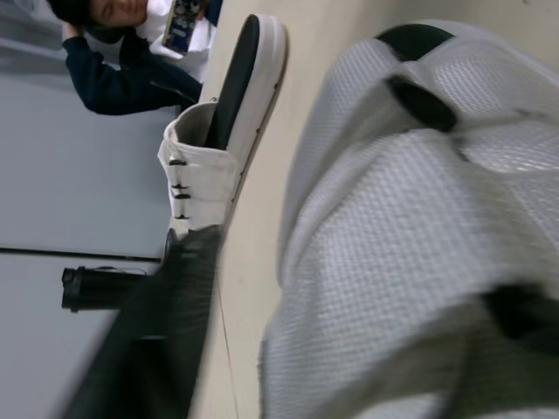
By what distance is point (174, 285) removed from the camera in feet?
0.24

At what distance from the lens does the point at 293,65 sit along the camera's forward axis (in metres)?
0.28

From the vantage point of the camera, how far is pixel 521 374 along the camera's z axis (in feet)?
0.16

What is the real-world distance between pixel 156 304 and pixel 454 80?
0.258 feet

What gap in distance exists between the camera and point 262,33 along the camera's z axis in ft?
0.93

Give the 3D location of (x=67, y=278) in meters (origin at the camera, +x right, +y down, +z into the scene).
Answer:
(-0.327, 0.107, 0.520)

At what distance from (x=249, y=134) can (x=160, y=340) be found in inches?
10.60

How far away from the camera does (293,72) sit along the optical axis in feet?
0.91

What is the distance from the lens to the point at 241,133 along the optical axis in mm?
313

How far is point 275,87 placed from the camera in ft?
0.98

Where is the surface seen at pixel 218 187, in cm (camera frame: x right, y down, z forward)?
(-6.3, -2.2, 34.5)

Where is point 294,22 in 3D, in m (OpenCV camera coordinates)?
(0.011, -0.155, 0.285)

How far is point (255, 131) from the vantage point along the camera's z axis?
12.37 inches

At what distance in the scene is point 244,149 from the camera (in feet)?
1.06
